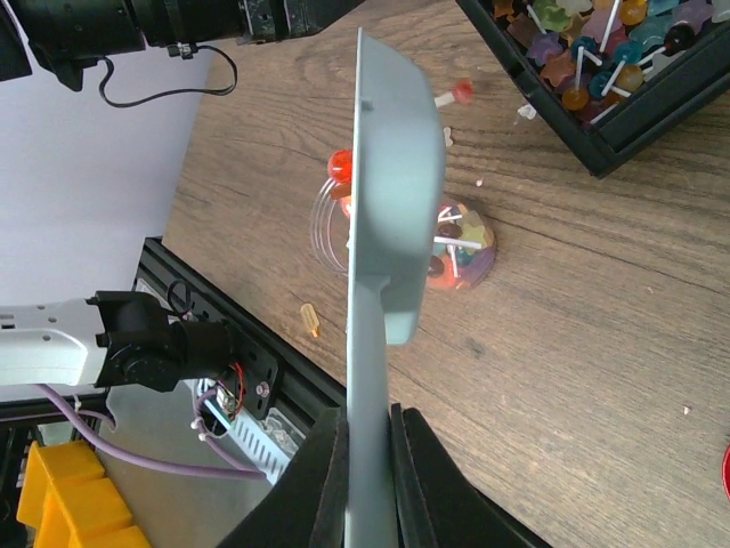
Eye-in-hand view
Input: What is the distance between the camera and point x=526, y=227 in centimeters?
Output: 30.2 centimeters.
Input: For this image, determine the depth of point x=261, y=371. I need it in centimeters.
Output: 46.0 centimeters.
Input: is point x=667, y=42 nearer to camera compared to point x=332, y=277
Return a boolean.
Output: True
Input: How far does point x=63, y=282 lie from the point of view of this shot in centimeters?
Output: 65.2 centimeters.
